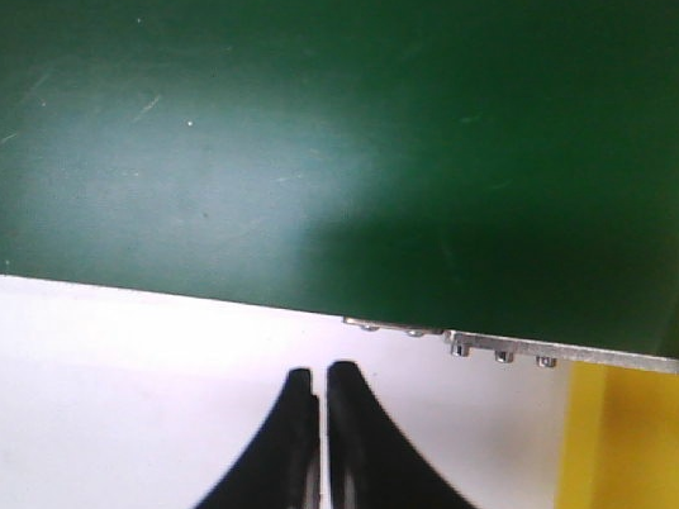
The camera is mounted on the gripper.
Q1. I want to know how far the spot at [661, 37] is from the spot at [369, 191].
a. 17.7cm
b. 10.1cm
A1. b.

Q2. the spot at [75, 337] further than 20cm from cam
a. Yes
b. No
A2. a.

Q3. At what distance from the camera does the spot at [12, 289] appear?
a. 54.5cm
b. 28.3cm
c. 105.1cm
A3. b.

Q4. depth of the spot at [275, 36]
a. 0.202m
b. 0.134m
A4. a.

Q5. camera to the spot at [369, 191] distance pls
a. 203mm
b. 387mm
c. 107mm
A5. a.

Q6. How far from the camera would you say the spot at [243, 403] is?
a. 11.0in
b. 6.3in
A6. a.

